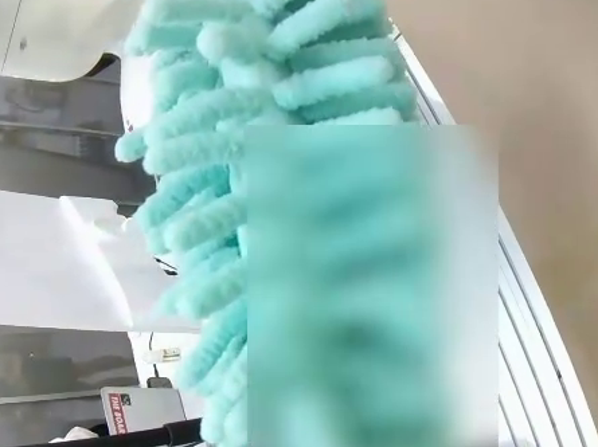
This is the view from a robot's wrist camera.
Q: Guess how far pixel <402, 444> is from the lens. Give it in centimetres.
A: 8.4 centimetres, roughly.
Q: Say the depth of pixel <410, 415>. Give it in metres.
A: Estimated at 0.086 metres.
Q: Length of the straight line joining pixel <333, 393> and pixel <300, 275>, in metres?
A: My estimate is 0.024 metres.
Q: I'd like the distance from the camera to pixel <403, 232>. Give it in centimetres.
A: About 9.4 centimetres.
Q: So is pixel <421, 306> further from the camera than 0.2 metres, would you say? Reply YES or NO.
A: NO
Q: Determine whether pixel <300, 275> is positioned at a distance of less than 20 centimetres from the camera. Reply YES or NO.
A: YES
